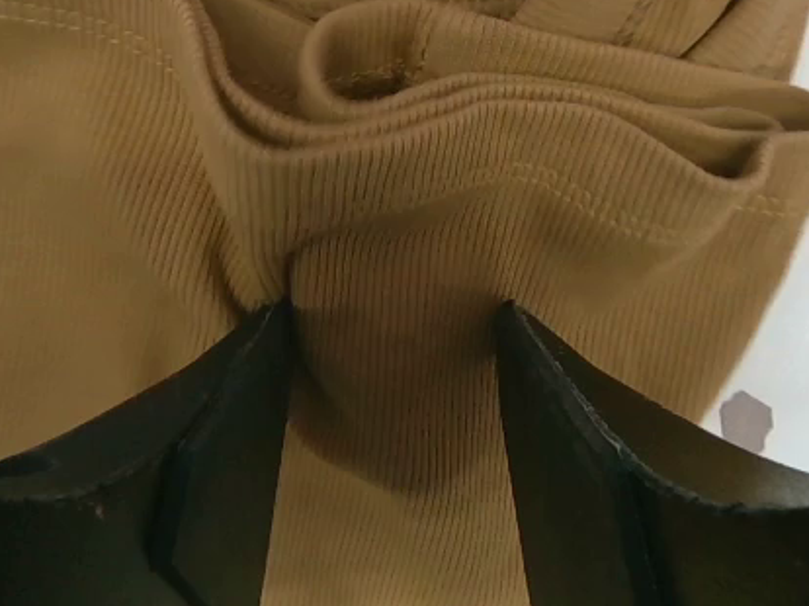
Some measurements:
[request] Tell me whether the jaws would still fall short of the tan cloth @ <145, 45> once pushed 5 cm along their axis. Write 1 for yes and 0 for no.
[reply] 0
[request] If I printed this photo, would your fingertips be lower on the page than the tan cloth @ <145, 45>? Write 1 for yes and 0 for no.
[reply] 1.
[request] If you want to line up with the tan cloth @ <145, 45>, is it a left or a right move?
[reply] The tan cloth @ <145, 45>? left.
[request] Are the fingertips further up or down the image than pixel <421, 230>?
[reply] In the image, the fingertips appear further down.
